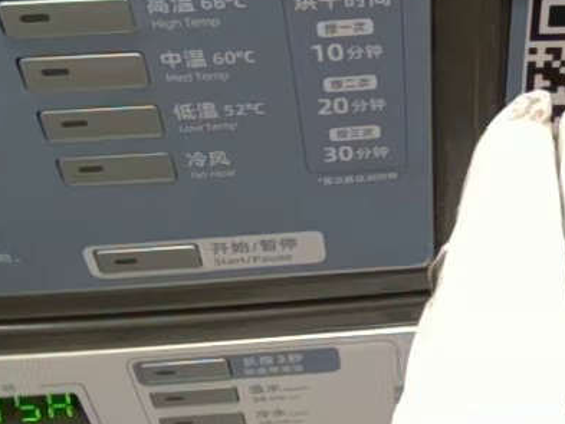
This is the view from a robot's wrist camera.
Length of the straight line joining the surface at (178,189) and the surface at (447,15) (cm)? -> 8.2 cm
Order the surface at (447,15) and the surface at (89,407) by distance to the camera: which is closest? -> The surface at (447,15)
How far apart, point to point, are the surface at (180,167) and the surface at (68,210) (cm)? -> 3.3 cm
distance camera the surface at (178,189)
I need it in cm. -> 24.7 cm
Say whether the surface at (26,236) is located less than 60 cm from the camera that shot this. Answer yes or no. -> Yes
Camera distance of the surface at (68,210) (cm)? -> 25.3 cm
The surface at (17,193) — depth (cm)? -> 25.0 cm
